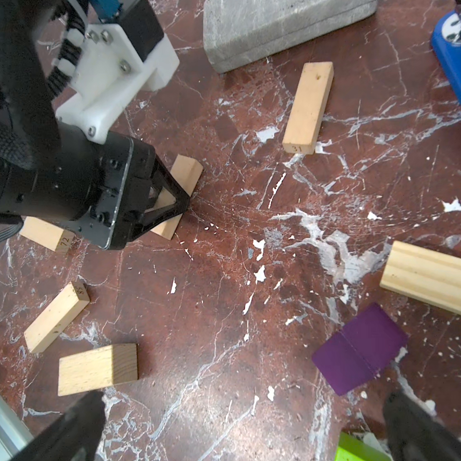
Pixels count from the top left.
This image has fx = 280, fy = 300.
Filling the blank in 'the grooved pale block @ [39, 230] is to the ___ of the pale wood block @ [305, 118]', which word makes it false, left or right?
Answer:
Right
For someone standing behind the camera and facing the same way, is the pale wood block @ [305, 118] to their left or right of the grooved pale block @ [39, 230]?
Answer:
Right
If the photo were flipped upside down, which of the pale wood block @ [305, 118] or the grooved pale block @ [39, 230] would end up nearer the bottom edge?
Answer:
The pale wood block
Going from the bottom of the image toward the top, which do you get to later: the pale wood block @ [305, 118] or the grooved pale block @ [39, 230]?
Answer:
The pale wood block
